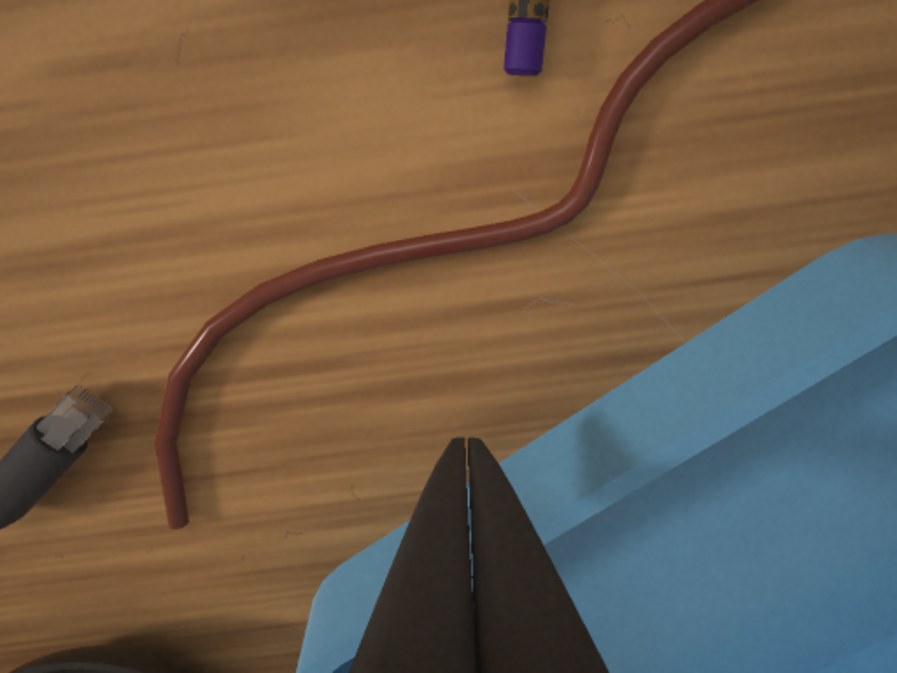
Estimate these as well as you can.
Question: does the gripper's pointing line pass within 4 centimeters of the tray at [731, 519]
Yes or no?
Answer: No

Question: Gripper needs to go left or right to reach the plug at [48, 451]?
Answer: Left

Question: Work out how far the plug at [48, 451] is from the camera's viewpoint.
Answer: Approximately 15.2 centimeters

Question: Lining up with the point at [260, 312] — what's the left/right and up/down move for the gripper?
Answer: Left by 5.7 centimeters and up by 2.7 centimeters

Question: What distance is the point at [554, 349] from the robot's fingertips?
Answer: Approximately 3.9 centimeters

